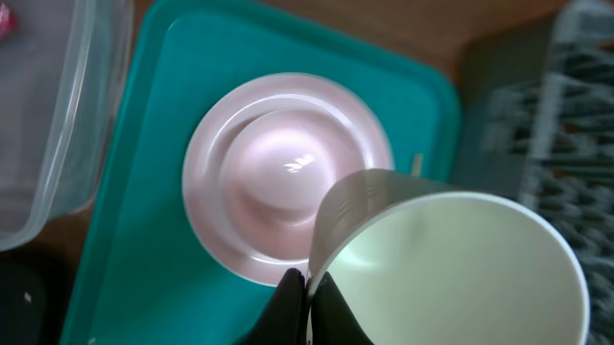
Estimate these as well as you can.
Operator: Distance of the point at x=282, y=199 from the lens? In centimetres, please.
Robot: 28.6 centimetres
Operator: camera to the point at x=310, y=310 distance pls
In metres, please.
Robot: 0.081 metres
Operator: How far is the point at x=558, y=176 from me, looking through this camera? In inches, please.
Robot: 14.2 inches
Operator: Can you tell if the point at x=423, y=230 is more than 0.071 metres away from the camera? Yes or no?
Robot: yes
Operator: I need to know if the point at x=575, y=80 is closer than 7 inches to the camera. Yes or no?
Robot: no
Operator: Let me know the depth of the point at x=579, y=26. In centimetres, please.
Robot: 26.8 centimetres
